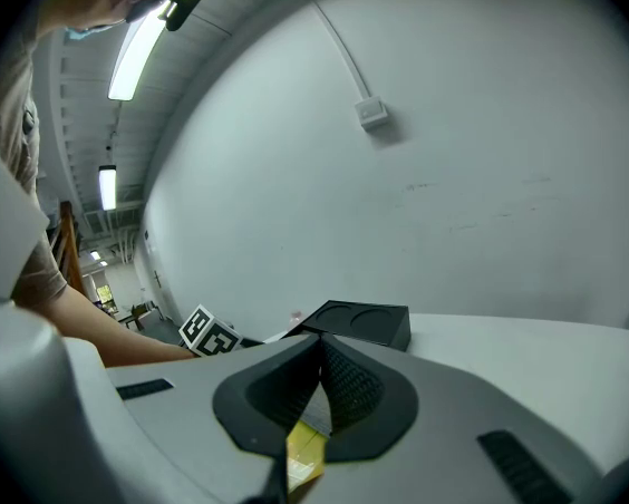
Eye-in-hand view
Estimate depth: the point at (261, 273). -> 88.7 centimetres
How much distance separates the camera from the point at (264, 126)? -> 65.5 centimetres
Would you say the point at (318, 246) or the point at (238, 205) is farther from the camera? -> the point at (238, 205)
